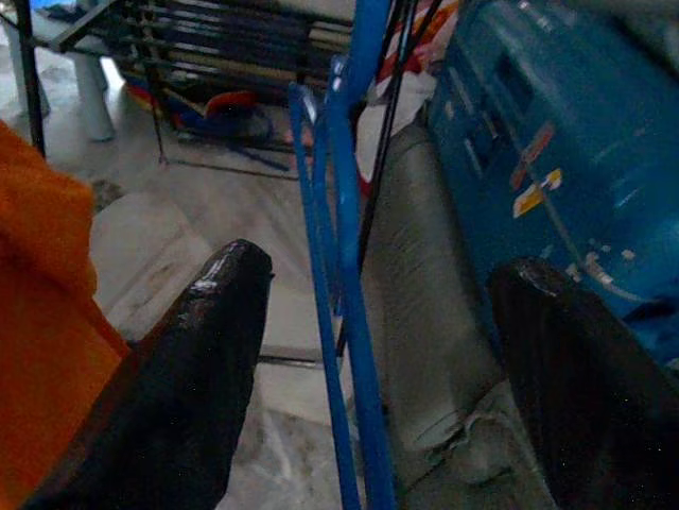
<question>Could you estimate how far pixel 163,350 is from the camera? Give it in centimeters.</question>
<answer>Roughly 6.2 cm.</answer>
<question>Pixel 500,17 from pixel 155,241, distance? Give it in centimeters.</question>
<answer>I get 80.6 cm.</answer>
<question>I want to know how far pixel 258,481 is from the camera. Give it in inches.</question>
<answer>Roughly 26.7 in from the viewpoint.</answer>
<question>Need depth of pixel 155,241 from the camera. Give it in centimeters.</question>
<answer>It's roughly 96.9 cm from the lens.</answer>
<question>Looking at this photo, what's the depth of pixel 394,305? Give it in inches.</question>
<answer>22.6 in or so.</answer>
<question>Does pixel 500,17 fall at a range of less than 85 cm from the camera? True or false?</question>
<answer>true</answer>
